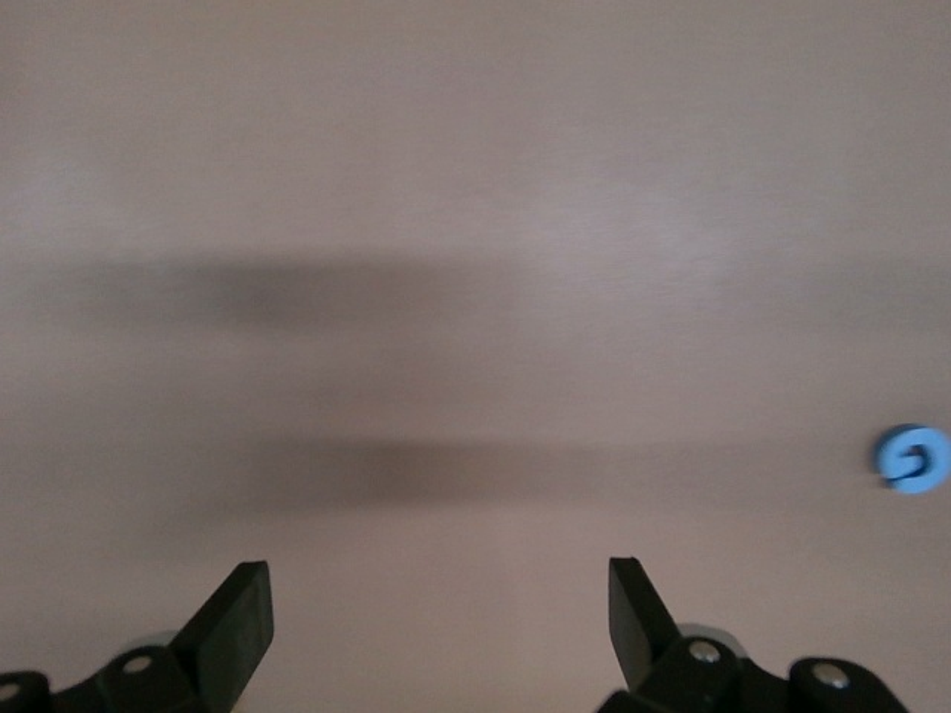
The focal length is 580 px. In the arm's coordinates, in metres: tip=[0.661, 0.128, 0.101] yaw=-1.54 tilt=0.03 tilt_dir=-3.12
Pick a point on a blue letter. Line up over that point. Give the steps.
Blue letter: at (911, 458)
Where the gripper would land: (453, 454)
Error right in the picture ≈ 0.216 m
Error up in the picture ≈ -0.004 m
Picture right, in the arm's axes = (cos(yaw), sin(yaw)) = (cos(-1.54), sin(-1.54)) = (0.031, -1.000)
Picture up, in the arm's axes = (-sin(yaw), cos(yaw)) = (1.000, 0.031)
Move = error right × picture right + error up × picture up = 0.216 × (0.031, -1.000) + (-0.004) × (1.000, 0.031) = (0.003, -0.216) m
Target = tip + move = (0.661, 0.128) + (0.003, -0.216) = (0.664, -0.088) m
Distance to move = √(0.003² + (-0.216)²) = 0.216 m
Lined up to begin with (within 0.02 m)? 0.216 ≥ 0.02, so no
